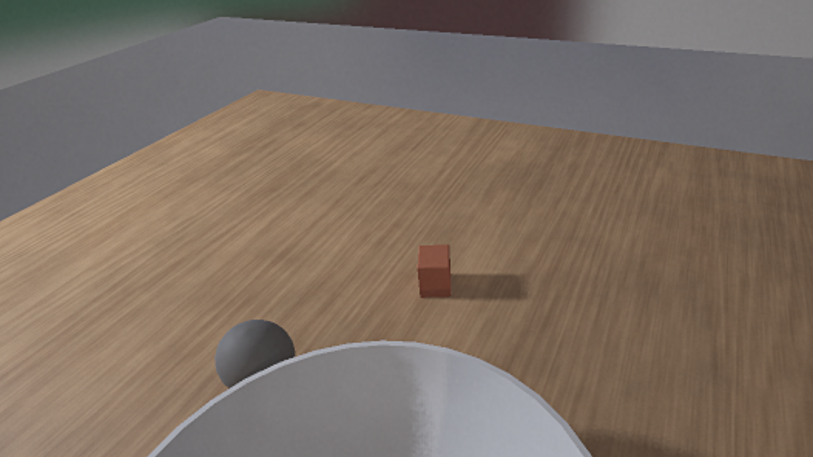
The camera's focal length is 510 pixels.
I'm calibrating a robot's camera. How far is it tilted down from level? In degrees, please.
34
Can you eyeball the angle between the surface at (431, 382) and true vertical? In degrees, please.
30
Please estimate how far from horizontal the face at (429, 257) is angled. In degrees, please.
0
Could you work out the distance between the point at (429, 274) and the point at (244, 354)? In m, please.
0.126
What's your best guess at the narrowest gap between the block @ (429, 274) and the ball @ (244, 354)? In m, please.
0.092
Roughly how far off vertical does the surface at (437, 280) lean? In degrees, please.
0
